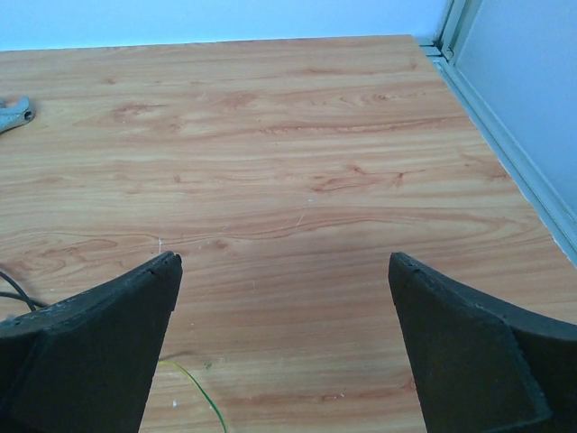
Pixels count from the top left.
- Tell me how far into the scene the spot at [492, 246] sits, measured from the camera.
- Somewhere near 26.9 cm.
- The spot at [339, 380] nearer to the lens than the spot at [56, 188]?
- Yes.
- Estimate the distance between the camera and the spot at [157, 219].
- Around 28.3 cm.
- How far away from the viewer does the spot at [80, 141] sit?
- It's roughly 34.4 cm from the lens.
